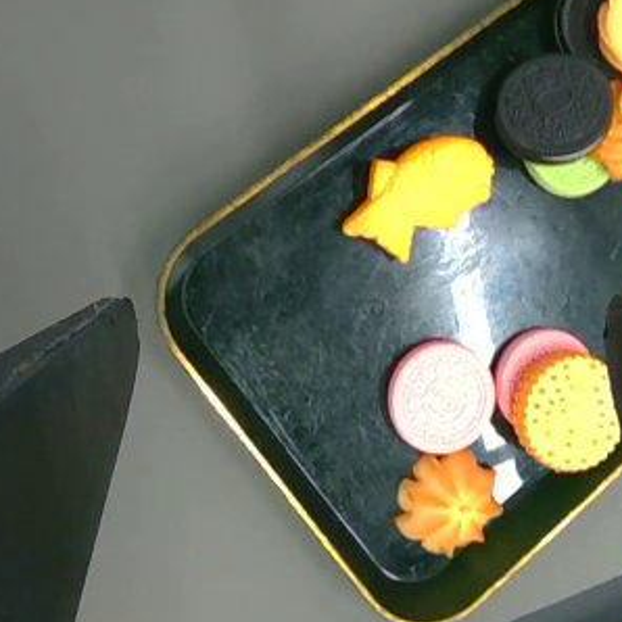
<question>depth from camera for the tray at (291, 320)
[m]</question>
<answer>Roughly 0.316 metres</answer>
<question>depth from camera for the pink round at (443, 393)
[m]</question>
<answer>Roughly 0.324 metres</answer>
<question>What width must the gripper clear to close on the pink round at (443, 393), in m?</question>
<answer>Roughly 0.044 metres</answer>
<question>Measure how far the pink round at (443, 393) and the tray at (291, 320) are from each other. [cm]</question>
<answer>Roughly 6.7 centimetres</answer>
